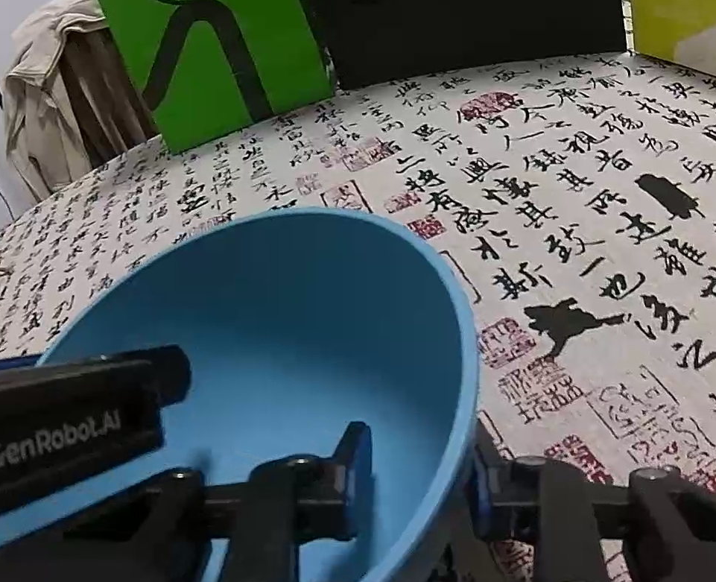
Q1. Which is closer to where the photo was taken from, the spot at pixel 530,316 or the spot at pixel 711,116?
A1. The spot at pixel 530,316

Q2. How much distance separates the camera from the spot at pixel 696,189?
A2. 23.9 centimeters

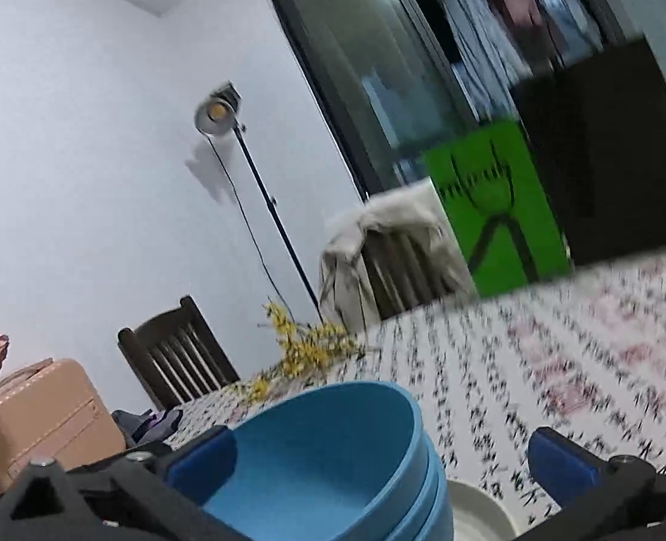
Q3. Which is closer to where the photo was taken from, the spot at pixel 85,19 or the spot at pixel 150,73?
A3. The spot at pixel 85,19

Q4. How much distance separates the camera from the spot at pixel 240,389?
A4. 94.3 centimeters

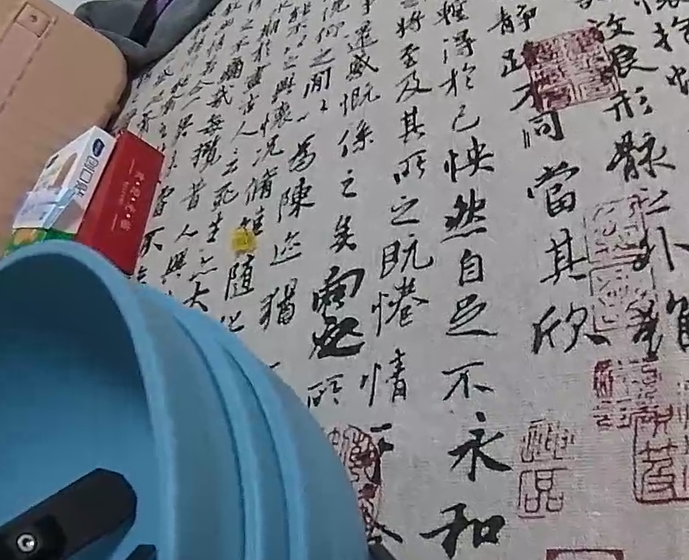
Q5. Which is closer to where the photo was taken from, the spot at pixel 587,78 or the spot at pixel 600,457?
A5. The spot at pixel 600,457

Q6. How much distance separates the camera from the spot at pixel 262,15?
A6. 44.4 centimeters

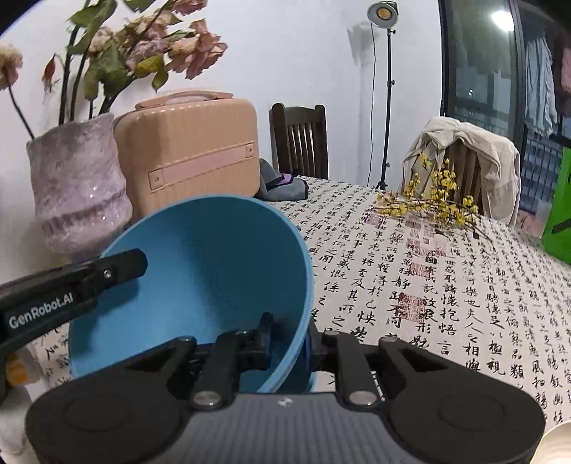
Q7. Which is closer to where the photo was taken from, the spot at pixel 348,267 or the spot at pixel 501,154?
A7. The spot at pixel 348,267

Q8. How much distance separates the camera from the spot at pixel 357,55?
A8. 144.3 centimeters

